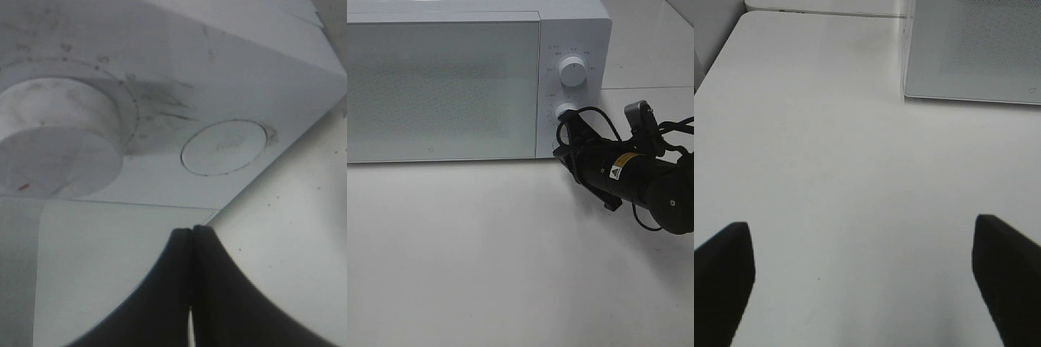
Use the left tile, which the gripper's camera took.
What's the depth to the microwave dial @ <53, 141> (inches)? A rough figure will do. The camera is 4 in from the microwave dial @ <53, 141>.
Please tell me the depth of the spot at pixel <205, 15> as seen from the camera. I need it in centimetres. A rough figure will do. 10 cm from the camera.
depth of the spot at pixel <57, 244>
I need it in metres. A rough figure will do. The spot at pixel <57, 244> sits about 0.19 m away.
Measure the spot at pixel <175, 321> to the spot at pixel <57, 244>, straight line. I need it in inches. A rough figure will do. About 5 in apart.
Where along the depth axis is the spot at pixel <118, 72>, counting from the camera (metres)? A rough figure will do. I'd say 0.10 m.
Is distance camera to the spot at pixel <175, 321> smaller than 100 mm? Yes
